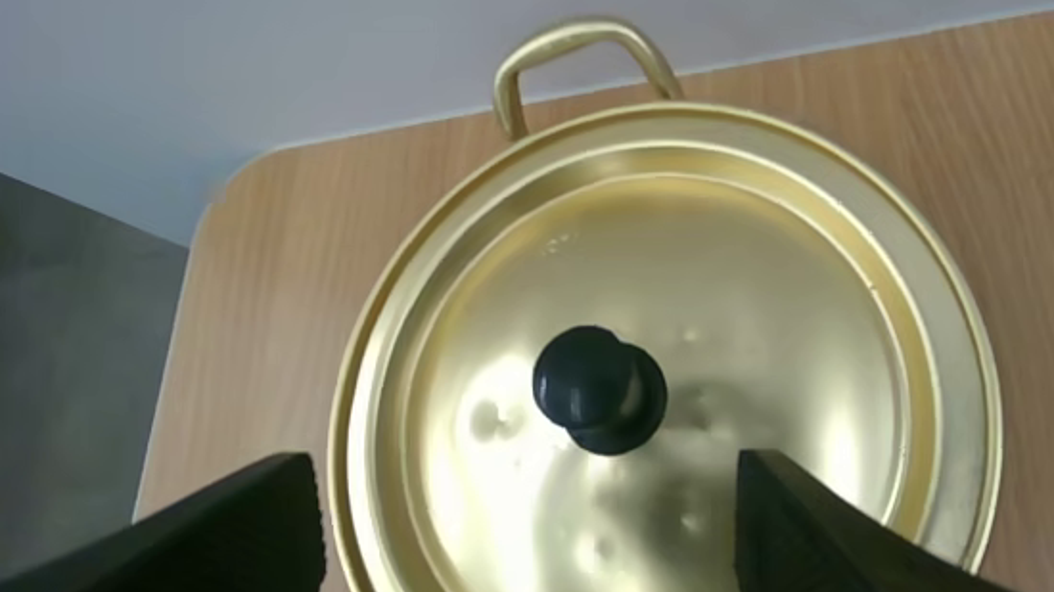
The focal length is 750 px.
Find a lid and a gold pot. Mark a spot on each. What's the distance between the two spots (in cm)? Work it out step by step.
Lid: at (767, 391), depth ≈ 17.7 cm
Gold pot: at (968, 412), depth ≈ 16.1 cm
Difference in the image plane ≈ 4.1 cm
Depth difference = 17.7 - 16.1 = 1.6 cm
Distance = √(difference in the image plane² + depth difference²) = √(4.1² + 1.6²) = 4.4 cm
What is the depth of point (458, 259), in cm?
21.7
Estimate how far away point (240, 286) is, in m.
0.347
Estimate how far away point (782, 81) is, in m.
0.284
